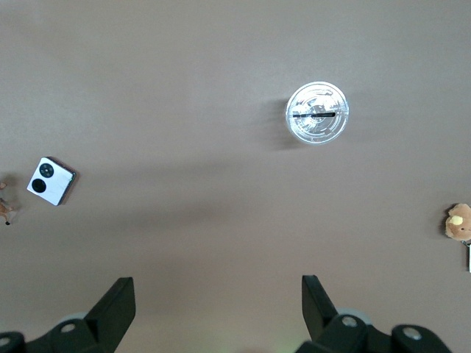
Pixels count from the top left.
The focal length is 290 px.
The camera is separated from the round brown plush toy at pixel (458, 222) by five hundred eighty-seven millimetres.
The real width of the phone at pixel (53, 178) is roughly seventy-nine millimetres.
